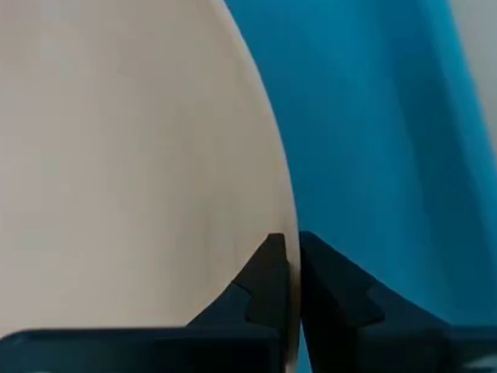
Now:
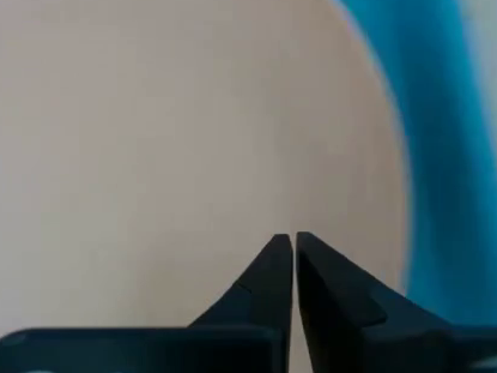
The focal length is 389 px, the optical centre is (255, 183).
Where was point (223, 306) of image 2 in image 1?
on the gripper
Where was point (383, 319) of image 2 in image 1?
on the gripper
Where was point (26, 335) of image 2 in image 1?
on the gripper
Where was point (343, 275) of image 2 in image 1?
on the gripper
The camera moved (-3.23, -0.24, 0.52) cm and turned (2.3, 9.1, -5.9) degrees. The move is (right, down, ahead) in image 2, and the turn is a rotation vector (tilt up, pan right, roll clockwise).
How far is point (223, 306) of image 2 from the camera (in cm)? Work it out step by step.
Match in image 1: it moves with the camera, so can't triangulate
Estimated depth ~ 6.5 cm
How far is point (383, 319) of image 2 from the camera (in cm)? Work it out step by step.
Match in image 1: it moves with the camera, so can't triangulate
Estimated depth ~ 6.0 cm
